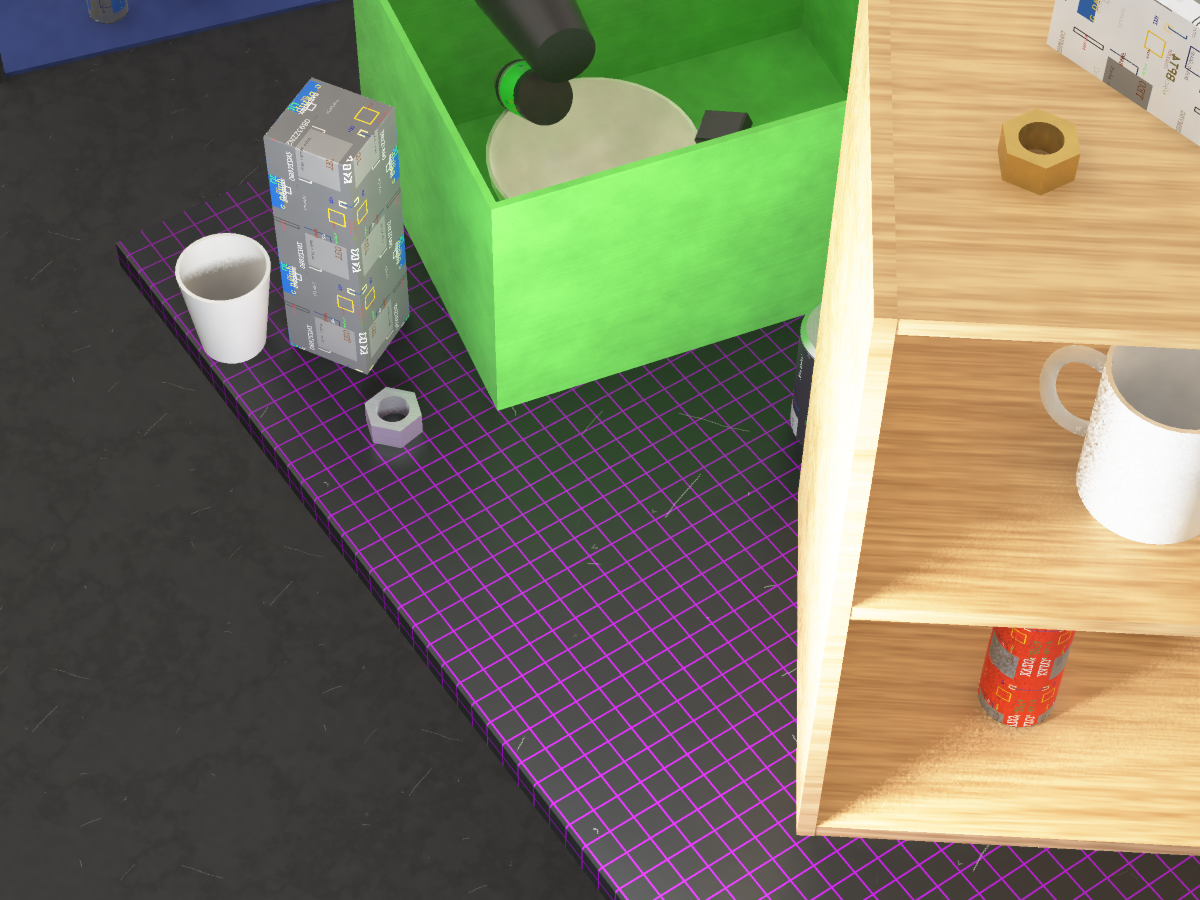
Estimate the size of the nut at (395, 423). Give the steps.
Real size ≈ 4.8 cm
Edge pixels: (385, 388), (402, 446)
Size in the image = sqrt((402 - 385)^2 + (446 - 388)^2) = 60 px
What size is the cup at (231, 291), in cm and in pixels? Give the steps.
Real size ≈ 9.6 cm
Edge pixels: (210, 235), (255, 354)
Size in the image = sqrt((255 - 210)^2 + (354 - 235)^2) = 127 px
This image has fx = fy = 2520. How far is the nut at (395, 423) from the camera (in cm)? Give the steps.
Distance = focal length * real size / size in the image = 2520 * 4.8 / 60 = 201.6 cm
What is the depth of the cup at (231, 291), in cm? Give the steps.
Distance = focal length * real size / size in the image = 2520 * 9.6 / 127 = 190.5 cm
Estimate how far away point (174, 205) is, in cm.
321.3
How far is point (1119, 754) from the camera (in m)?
1.714
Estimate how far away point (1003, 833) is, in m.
1.675
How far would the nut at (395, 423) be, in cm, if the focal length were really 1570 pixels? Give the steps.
Distance = focal length * real size / size in the image = 1570 * 4.8 / 60 = 125.6 cm
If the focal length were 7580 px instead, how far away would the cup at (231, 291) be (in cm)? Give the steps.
Distance = focal length * real size / size in the image = 7580 * 9.6 / 127 = 573.0 cm
